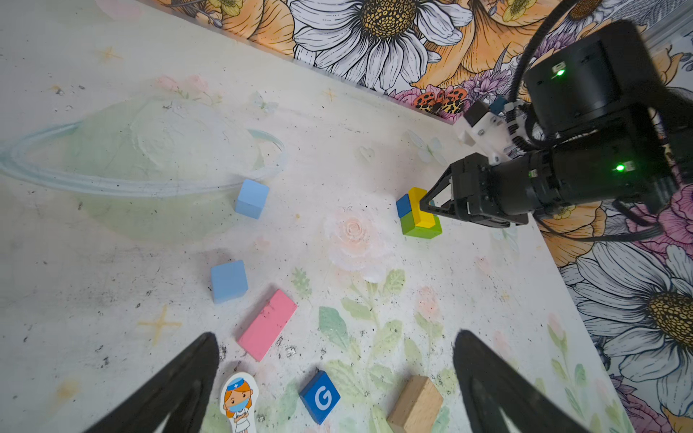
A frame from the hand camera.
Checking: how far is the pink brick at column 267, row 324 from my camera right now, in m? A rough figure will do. 0.25 m
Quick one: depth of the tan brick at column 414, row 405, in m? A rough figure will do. 0.26 m
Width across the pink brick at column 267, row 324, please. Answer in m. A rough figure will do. 0.03 m
